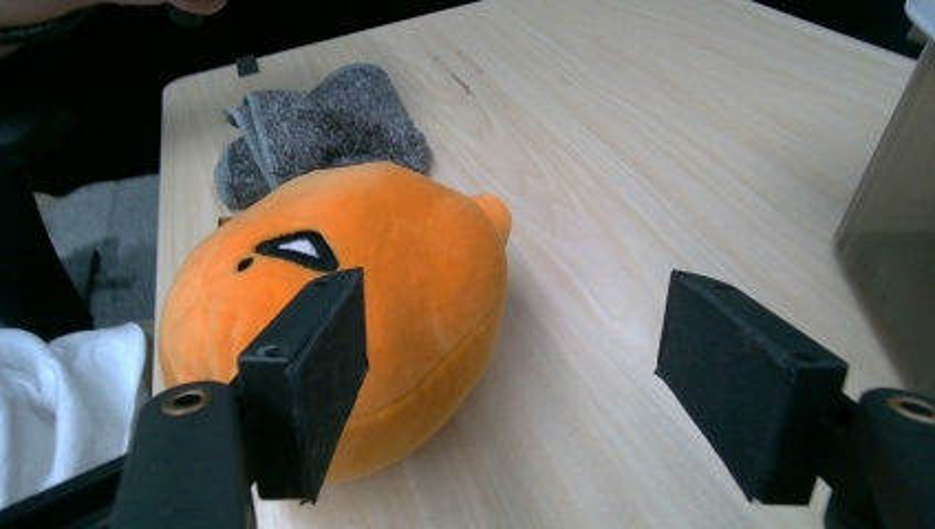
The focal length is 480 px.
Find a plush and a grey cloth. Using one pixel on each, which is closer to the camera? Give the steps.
Plush: pixel (364, 214), depth ≈ 16.7 cm
Grey cloth: pixel (338, 126), depth ≈ 33.6 cm
Depths: 16.7 < 33.6
Answer: plush
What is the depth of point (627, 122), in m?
0.371
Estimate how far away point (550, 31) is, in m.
0.500
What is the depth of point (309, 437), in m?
0.069
